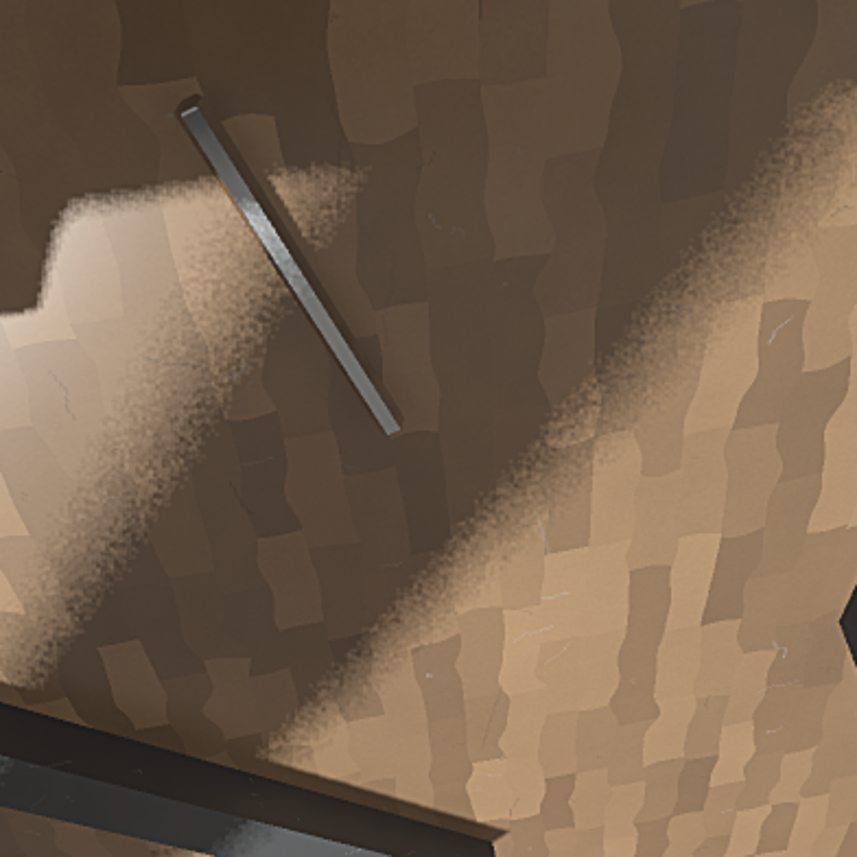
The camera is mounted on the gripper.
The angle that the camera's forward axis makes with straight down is 46°.
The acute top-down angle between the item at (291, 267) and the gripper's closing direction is 66°.
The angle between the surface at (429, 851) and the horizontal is 90°.
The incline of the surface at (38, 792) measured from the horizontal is 0°.
